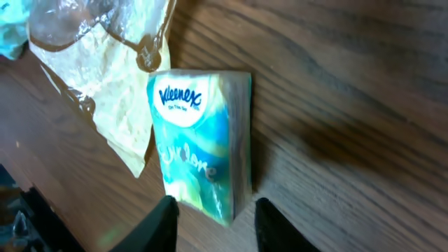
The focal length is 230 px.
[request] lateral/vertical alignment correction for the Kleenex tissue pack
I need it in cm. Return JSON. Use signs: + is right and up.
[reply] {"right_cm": -0.9, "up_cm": 2.2}
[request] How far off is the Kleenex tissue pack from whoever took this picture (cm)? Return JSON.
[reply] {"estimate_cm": 10.1}
